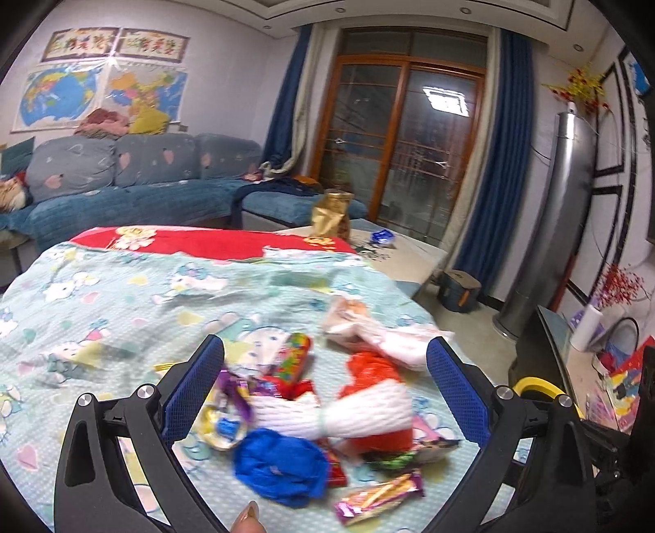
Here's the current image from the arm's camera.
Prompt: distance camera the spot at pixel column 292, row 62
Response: 216 centimetres

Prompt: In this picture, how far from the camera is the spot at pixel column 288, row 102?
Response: 231 centimetres

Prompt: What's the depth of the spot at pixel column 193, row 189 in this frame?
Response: 178 centimetres

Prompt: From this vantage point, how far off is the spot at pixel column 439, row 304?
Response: 176 centimetres

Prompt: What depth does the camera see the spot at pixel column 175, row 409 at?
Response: 6 centimetres

